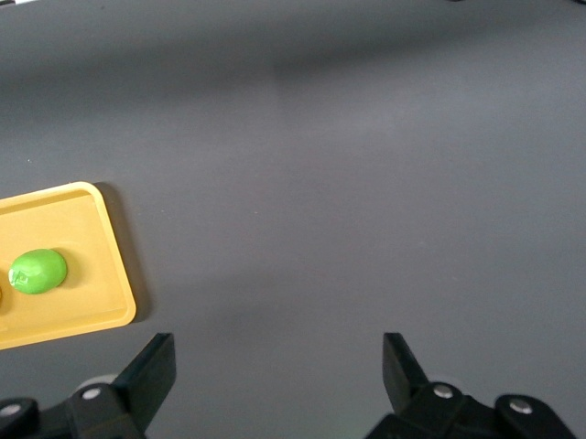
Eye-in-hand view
Between the spot at (464, 414) and the spot at (450, 218), the more distant from the lens is the spot at (450, 218).
In this image, the depth of the tray @ (63, 325) is roughly 66.7cm.
The apple @ (37, 272) has a depth from the camera of 59.0cm.
